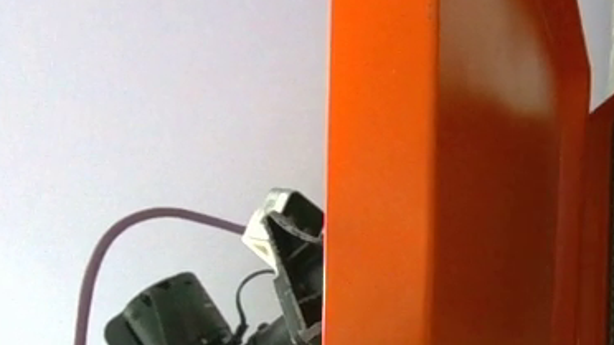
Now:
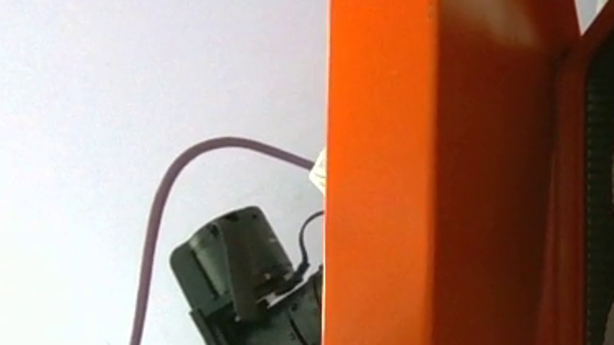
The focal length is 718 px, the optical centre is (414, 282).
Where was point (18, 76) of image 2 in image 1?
[7, 96]
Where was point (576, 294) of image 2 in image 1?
out of view
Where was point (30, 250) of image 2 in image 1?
[11, 276]
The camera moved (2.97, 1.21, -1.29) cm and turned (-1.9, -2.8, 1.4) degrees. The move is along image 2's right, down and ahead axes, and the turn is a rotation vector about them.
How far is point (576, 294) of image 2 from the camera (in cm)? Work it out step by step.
Match in image 1: out of view, so can't triangulate
Depth: about 39.4 cm
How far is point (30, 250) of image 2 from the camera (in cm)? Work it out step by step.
Match in image 1: (11, 276)
Lens distortion: small
With the camera's turn undone = (11, 276) rotated by (1.9, 2.8, -1.4) degrees = (55, 262)
Parallax in x = 55 - 30 = 25 px
Pixels from centre = 55 - 414 = -359 px
Depth = (focal length * move right - pixels from centre * move ahead) / parallax = (718 * 2.97 - (-359) * (-1.29)) / 25 = (2132.46 - 463.11) / 25 = 1669.35 / 25 = 66.8 cm
